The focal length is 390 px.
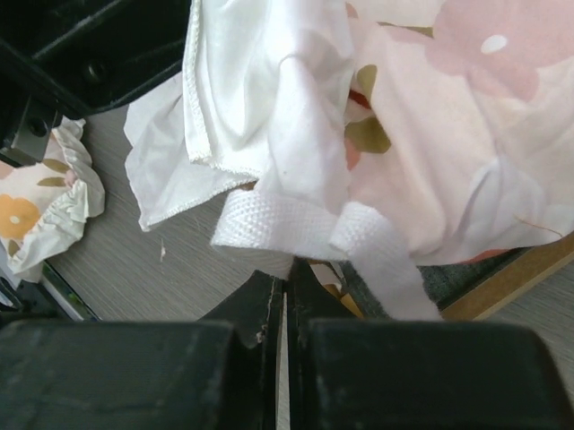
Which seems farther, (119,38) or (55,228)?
(55,228)

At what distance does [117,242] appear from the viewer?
0.43 m

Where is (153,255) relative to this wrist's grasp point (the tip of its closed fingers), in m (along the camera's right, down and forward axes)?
(-0.136, 0.025, 0.251)

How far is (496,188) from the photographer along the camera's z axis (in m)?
0.09

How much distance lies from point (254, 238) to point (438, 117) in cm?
5.6

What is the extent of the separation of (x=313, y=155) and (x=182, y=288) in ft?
1.05

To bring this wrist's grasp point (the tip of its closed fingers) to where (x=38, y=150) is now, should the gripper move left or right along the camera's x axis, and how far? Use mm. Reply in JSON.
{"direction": "left", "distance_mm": 73}

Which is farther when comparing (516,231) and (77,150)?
(77,150)

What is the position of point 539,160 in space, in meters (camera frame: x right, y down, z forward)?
(0.062, -0.013, 0.094)

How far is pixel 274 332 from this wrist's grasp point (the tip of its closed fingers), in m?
0.07

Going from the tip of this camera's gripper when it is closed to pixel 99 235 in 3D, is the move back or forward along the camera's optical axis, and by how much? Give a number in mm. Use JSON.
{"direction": "forward", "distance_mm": 301}

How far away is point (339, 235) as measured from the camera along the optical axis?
7.3 cm

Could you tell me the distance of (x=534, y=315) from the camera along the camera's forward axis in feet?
0.76

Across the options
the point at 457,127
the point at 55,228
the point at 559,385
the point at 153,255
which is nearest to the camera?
the point at 559,385

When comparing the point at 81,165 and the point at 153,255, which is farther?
the point at 81,165

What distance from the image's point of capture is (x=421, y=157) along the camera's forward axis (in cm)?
9.1

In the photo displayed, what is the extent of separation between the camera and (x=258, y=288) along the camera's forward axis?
0.336 ft

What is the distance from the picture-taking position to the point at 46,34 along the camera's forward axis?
105mm

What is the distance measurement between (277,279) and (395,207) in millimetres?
38

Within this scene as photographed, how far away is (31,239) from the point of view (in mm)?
439

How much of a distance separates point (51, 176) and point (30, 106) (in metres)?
0.37

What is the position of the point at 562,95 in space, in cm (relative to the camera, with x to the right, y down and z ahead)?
(6.6, -2.9, 9.1)

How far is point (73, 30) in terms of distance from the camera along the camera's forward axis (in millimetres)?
104

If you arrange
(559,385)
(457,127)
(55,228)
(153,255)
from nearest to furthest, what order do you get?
(559,385) < (457,127) < (153,255) < (55,228)

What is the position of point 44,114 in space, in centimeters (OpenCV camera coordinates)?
(-7.3, -3.0, 11.6)

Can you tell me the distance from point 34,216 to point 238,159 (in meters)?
0.44

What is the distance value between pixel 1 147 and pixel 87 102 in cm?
2.7
